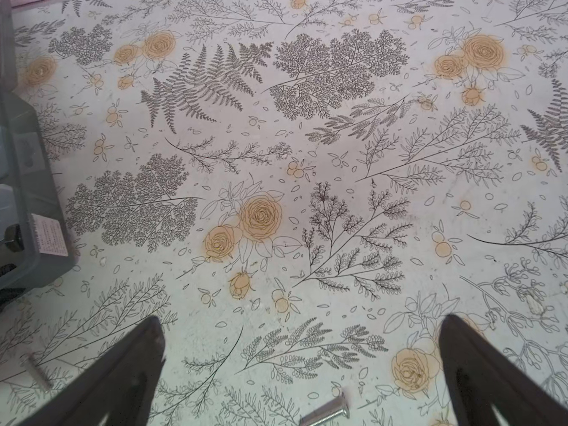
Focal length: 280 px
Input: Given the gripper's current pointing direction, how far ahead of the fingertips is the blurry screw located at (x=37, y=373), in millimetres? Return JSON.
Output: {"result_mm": 73}
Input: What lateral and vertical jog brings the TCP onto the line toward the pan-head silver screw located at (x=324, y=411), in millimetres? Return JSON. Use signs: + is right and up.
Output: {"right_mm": 16, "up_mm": -148}
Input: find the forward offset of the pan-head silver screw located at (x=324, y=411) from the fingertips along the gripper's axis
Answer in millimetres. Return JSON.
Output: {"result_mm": 50}
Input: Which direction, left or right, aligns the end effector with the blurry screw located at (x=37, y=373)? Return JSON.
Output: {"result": "left"}
